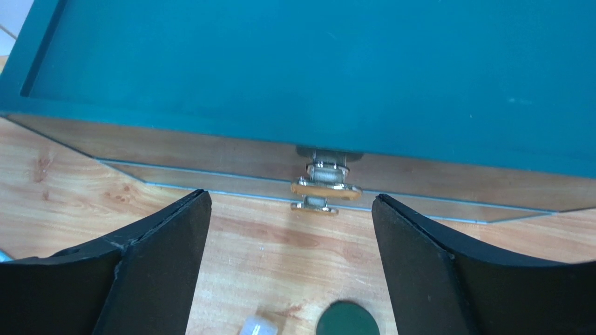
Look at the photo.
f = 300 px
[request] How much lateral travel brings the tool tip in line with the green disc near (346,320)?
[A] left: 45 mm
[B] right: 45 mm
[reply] B
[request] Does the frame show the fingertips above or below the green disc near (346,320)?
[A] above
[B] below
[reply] A
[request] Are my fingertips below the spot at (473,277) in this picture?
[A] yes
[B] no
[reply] B
